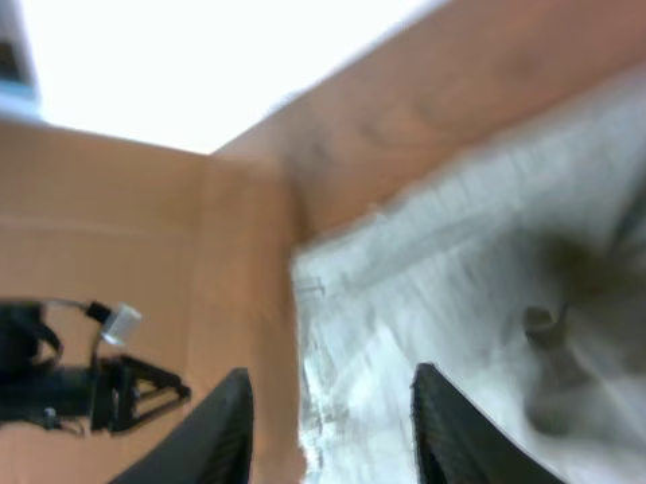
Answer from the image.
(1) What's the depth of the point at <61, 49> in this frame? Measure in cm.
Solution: Somewhere near 60.1 cm.
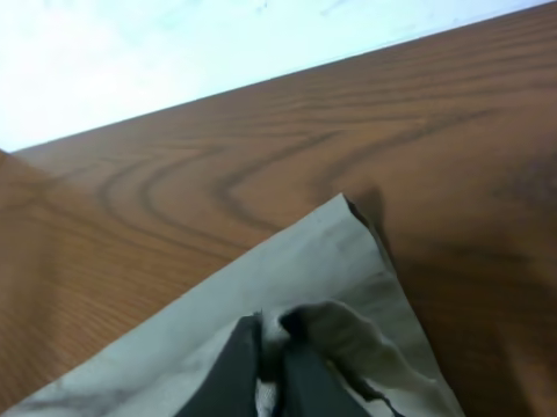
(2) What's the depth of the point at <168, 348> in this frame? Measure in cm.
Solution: Somewhere near 25.4 cm.
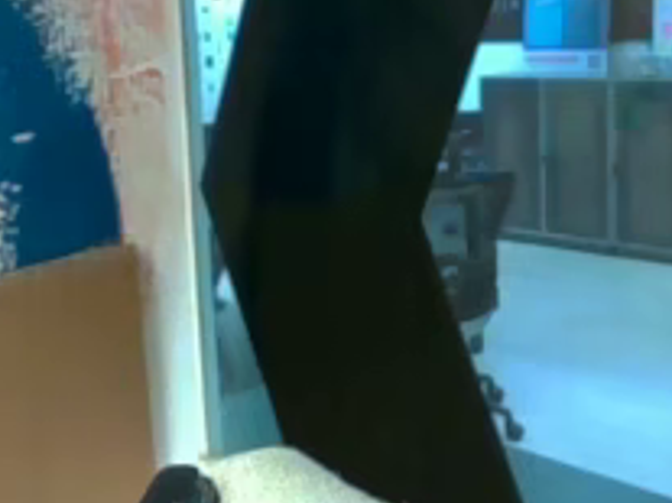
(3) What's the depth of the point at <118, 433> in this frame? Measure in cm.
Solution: Somewhere near 78.1 cm.
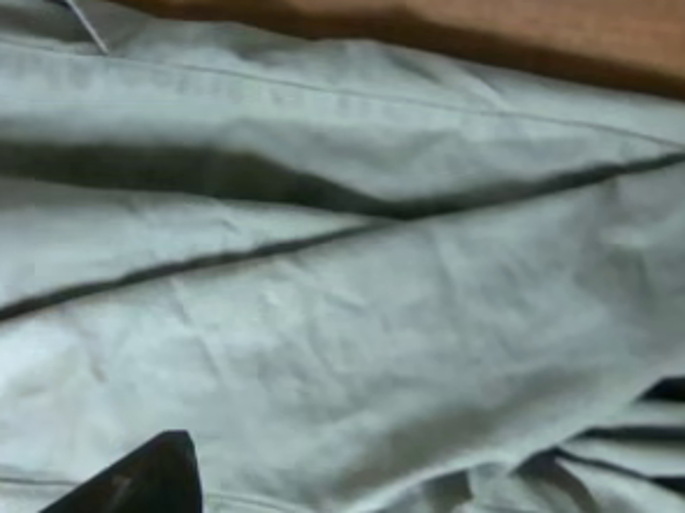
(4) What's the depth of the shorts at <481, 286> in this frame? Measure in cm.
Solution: Somewhere near 27.3 cm.
